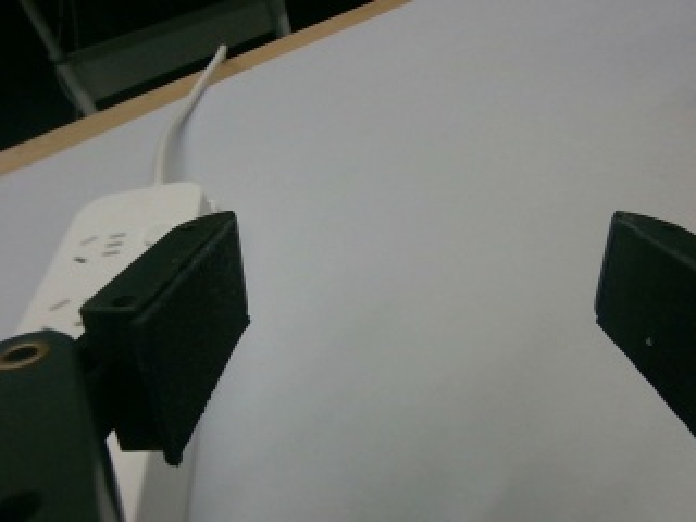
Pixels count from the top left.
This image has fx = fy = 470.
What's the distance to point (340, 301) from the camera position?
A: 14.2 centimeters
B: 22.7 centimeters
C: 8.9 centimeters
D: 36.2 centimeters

B

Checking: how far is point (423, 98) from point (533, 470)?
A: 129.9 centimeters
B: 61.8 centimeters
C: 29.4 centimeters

C

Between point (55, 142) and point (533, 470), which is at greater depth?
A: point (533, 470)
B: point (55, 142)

B

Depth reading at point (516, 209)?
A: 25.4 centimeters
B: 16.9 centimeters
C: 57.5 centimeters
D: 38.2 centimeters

A

